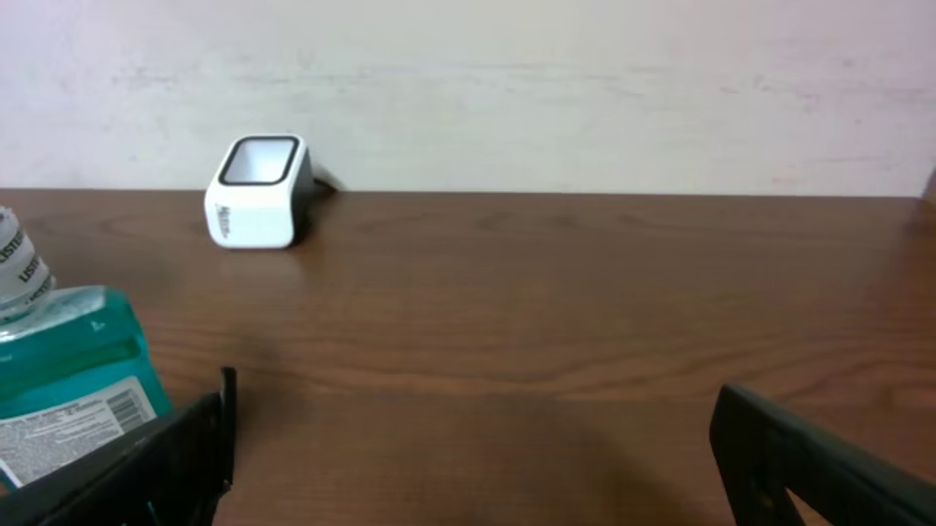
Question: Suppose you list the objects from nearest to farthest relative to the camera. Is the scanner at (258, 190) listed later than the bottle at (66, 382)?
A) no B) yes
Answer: B)

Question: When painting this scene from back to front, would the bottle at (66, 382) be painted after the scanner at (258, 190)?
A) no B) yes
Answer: B)

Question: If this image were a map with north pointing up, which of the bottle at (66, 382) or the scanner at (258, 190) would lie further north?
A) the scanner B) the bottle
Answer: A)

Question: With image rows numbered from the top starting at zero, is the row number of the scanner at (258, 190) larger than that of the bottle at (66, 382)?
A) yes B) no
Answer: B)

